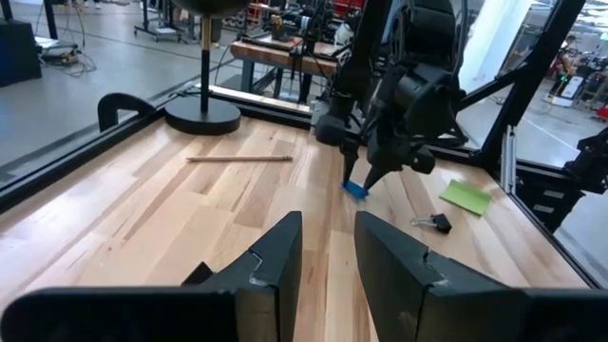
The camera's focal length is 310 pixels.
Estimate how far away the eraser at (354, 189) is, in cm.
52.6
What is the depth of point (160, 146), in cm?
53.2
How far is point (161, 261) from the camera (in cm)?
32.0
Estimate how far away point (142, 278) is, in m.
0.298
